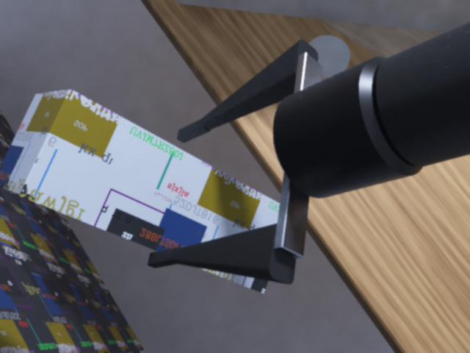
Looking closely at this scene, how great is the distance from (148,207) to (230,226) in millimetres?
67

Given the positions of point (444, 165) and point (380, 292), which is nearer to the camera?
point (380, 292)

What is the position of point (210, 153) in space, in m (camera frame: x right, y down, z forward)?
(-0.060, -0.056, 1.314)

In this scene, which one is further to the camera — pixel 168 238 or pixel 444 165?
pixel 444 165

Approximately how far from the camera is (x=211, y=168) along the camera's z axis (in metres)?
0.372

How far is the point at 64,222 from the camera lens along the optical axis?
3.992ft

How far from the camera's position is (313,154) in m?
0.252

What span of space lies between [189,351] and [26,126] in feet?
3.060

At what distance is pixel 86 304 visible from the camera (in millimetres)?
920

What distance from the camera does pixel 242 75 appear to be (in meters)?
0.543

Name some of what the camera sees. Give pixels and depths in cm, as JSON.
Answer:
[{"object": "box", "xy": [126, 179], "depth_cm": 33.6}]

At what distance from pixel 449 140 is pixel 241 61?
355mm

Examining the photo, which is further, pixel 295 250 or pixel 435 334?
pixel 435 334

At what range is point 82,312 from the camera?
85.7 centimetres

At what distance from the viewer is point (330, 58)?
20.64 inches

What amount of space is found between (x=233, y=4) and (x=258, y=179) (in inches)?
30.11

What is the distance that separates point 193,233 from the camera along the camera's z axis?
14.48 inches

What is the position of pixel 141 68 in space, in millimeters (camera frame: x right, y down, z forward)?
(-238, -273, 1376)
